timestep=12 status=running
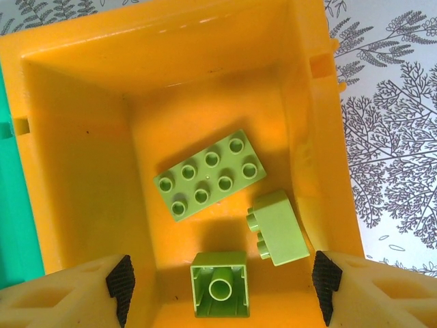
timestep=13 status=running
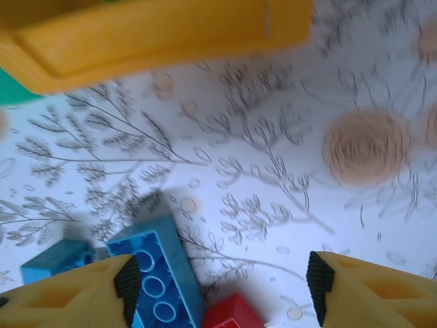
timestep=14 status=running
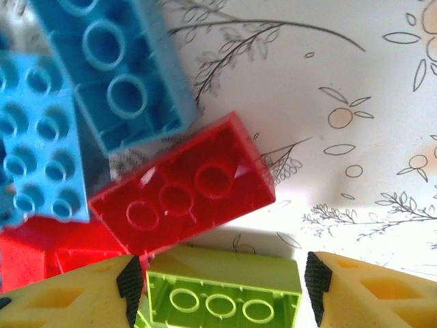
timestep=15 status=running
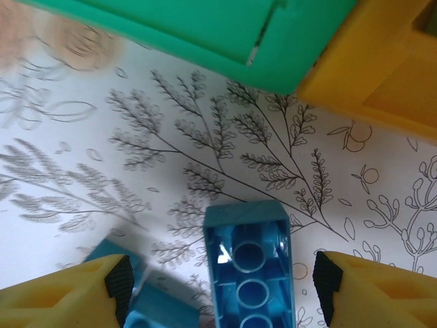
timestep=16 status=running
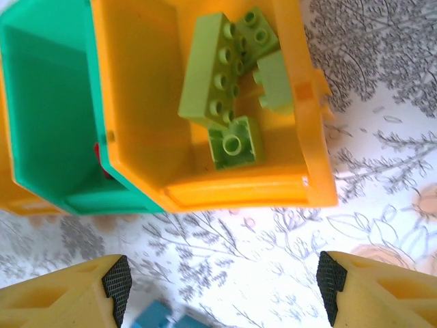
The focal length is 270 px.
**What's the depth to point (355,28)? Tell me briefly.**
Approximately 0.164 m.

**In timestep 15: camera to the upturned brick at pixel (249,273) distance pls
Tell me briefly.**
Close to 0.106 m.

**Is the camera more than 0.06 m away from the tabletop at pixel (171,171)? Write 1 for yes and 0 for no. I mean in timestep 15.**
1

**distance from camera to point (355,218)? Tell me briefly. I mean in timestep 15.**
Around 0.120 m.

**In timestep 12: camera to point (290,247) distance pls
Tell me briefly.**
Somewhere near 0.134 m.

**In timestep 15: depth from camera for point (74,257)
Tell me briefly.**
It's roughly 0.126 m from the lens.

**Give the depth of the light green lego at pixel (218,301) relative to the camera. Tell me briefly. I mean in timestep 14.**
The light green lego at pixel (218,301) sits about 0.117 m away.

